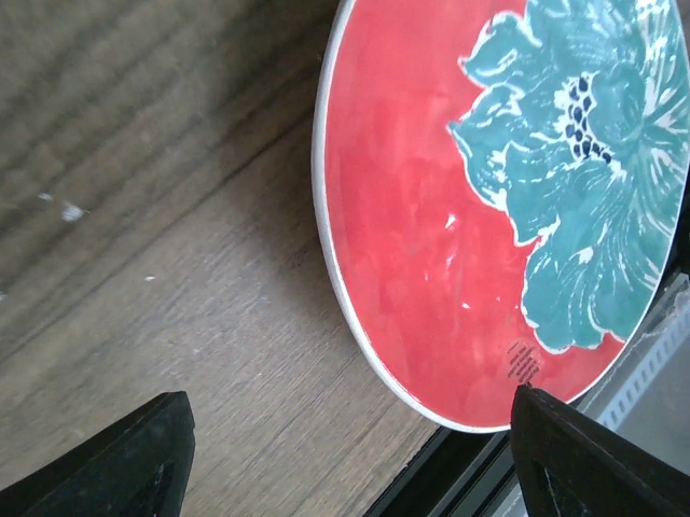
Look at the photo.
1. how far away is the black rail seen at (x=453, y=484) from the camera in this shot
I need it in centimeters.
25.1 cm.
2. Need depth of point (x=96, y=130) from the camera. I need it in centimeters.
12.3 cm.
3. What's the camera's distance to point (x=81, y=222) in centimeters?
12.7 cm.
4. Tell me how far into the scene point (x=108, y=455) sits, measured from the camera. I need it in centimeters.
6.4 cm.
